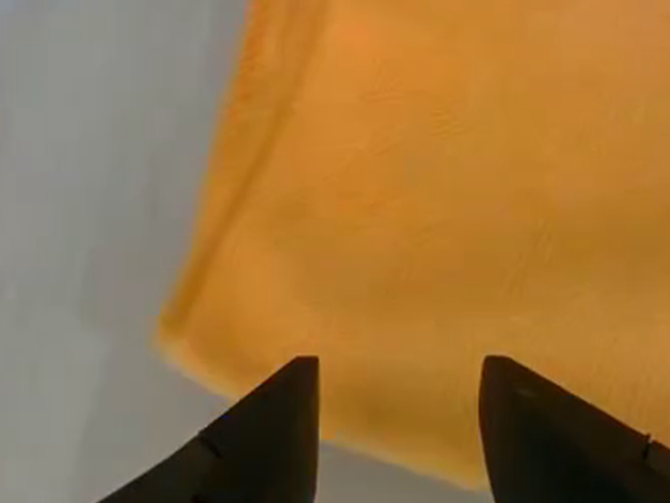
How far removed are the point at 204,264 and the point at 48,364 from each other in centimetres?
4.7

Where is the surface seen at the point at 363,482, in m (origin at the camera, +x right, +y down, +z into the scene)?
(0.007, 0.053, 0.145)

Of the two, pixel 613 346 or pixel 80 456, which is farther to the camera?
pixel 80 456

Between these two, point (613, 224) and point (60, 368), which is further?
point (60, 368)

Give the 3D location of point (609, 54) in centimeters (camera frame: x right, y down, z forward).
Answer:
(5.9, -4.2, 14.1)

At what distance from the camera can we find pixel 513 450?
0.087 m

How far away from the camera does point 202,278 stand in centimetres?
15.4

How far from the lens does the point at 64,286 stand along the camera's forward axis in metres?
0.160

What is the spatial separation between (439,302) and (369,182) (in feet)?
0.104

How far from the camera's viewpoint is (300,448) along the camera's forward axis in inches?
3.29

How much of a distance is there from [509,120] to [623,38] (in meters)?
0.029

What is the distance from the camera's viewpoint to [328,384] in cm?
14.8

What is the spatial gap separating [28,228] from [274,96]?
7.0 centimetres

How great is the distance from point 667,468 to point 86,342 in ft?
0.436

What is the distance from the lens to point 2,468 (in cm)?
16.0

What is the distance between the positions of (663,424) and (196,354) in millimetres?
105

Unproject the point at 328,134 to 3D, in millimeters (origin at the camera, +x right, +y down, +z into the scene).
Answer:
(-2, -27, 151)

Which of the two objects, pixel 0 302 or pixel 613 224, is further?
pixel 0 302

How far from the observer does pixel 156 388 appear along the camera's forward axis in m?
0.154

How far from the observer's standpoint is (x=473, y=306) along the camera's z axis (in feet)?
0.472

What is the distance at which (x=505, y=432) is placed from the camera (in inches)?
3.51
